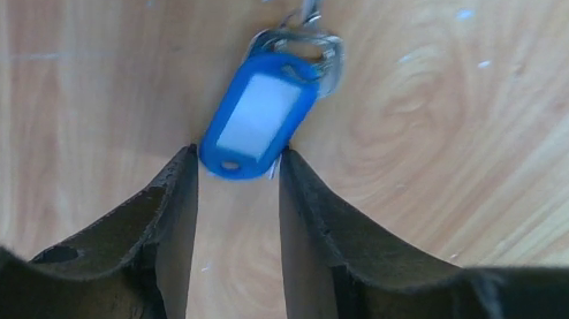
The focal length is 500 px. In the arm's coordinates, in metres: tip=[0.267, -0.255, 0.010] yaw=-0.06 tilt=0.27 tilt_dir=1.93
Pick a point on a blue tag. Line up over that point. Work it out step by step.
Blue tag: pixel (272, 92)
Going straight down, the gripper lands at: (238, 156)
Gap right in the picture ≈ 0.009 m
Gap up in the picture ≈ 0.030 m
Picture right, in the arm's axes = (cos(yaw), sin(yaw)) = (cos(-0.06), sin(-0.06)) = (0.998, -0.060)
Picture up, in the arm's axes = (-sin(yaw), cos(yaw)) = (0.060, 0.998)
Move = gap right × picture right + gap up × picture up = 0.009 × (0.998, -0.060) + 0.030 × (0.060, 0.998) = (0.011, 0.029) m
New position = tip + move = (0.267, -0.255) + (0.011, 0.029) = (0.278, -0.226) m
Distance to move = √(0.011² + 0.029²) = 0.031 m
Already lined up (within 0.02 m)? 0.031 ≥ 0.02, so no
